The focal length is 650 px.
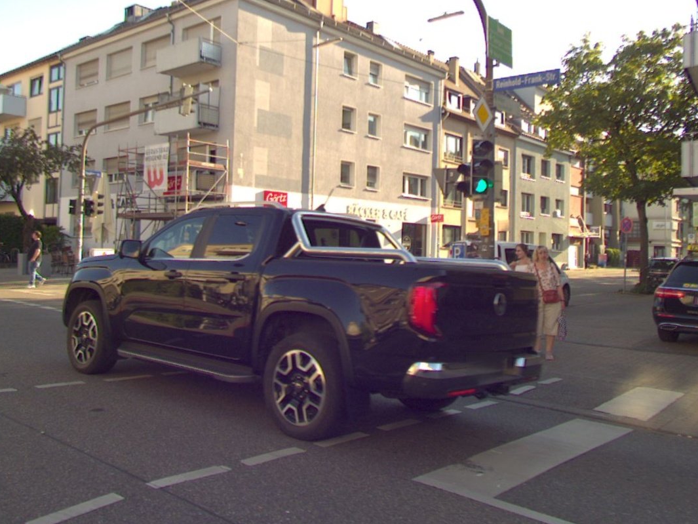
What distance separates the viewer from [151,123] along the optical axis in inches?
1262

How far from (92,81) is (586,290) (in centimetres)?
3705

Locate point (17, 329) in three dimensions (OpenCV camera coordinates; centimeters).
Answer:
(-514, 101, 1003)

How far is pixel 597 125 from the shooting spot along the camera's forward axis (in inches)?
912

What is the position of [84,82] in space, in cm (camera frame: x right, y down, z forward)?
(-1535, -1007, 3697)

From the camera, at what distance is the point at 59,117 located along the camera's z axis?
3885 centimetres

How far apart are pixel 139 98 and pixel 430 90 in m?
17.4

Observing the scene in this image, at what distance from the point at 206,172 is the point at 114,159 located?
8253 millimetres

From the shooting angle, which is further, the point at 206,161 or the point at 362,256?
the point at 206,161

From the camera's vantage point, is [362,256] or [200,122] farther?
[200,122]

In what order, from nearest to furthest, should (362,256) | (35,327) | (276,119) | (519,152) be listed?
(362,256) → (35,327) → (276,119) → (519,152)

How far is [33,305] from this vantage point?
1384 cm

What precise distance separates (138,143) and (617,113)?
22.4 m

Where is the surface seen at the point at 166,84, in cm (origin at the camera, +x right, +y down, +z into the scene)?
(-892, -836, 3115)

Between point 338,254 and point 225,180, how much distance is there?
24.1 metres

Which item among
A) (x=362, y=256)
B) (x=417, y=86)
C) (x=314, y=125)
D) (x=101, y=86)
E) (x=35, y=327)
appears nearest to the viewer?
(x=362, y=256)

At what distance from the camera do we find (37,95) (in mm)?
40490

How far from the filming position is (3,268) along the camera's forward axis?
2933 cm

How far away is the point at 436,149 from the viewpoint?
40.2 m

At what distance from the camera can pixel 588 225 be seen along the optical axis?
6967 cm

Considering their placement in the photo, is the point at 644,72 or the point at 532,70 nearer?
the point at 532,70

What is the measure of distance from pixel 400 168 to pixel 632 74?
16.0m

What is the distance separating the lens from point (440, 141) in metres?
40.6
